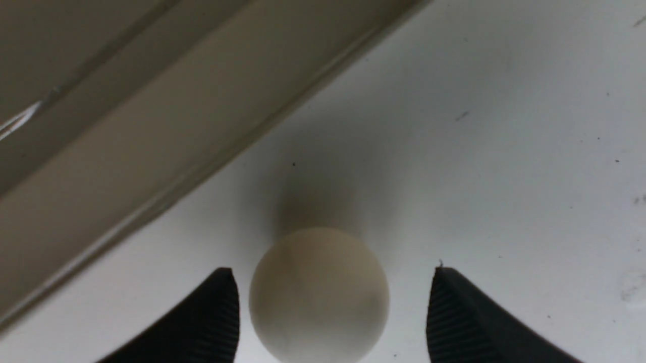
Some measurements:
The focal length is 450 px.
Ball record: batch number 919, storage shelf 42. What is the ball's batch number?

The ball's batch number is 919.

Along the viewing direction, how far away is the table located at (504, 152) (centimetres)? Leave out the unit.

15.3

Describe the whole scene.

A pale, round ball rests on a white surface with scattered dark marks, and two dark gripper fingers reach in from the bottom edge. A brownish-grey object with a straight edge runs diagonally across the upper left. The lighting is dim.

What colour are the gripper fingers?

The gripper fingers are black.

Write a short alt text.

A round, pale ball sits on a marked white surface between two dark gripper fingers.

